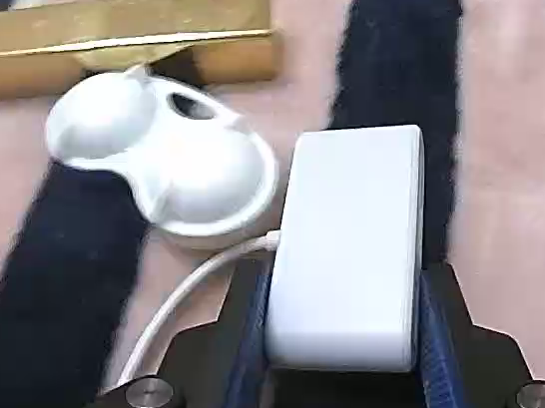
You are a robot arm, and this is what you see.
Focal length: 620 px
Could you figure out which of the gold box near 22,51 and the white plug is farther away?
the gold box
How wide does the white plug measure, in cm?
about 2.7 centimeters
